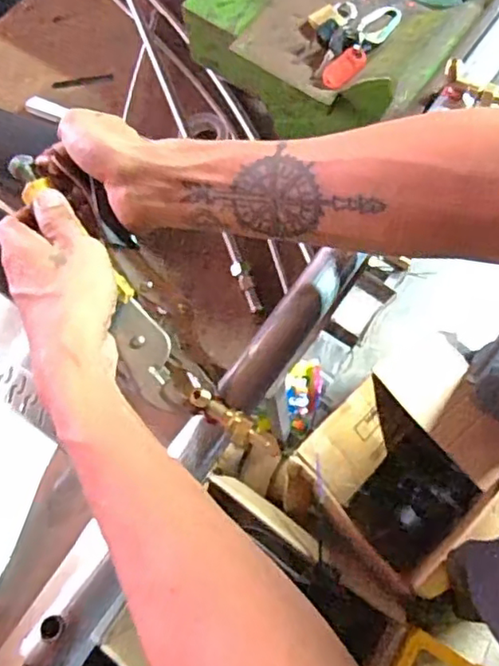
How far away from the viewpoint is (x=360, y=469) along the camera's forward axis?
3.595 ft

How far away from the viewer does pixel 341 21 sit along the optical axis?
1.802 feet

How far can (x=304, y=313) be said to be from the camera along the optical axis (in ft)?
1.410

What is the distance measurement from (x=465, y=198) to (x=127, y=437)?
214mm

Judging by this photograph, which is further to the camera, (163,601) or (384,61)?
(384,61)

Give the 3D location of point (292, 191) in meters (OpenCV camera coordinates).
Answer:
(0.026, -0.086, 0.347)

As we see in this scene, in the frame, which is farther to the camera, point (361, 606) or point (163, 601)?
point (361, 606)

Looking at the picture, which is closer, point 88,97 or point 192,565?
point 192,565

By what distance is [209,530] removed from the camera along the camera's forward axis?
0.284m

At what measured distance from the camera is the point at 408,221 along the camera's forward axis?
32.1 centimetres

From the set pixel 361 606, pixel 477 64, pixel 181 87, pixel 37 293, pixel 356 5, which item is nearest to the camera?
pixel 37 293

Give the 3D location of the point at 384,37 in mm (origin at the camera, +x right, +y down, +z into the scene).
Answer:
(135, -296, 555)

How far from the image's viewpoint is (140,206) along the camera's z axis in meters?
0.397

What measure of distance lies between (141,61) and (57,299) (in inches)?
20.33

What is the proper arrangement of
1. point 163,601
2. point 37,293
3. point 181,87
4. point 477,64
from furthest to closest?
point 181,87 → point 477,64 → point 37,293 → point 163,601

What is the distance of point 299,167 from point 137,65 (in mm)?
507

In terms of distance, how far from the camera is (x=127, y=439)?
309mm

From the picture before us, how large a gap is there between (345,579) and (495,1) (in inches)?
34.76

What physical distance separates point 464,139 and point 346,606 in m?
0.893

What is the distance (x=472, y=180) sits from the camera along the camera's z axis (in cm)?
29.6

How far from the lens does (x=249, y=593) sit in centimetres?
25.8

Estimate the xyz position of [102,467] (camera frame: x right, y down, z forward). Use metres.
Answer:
(-0.069, 0.061, 0.295)
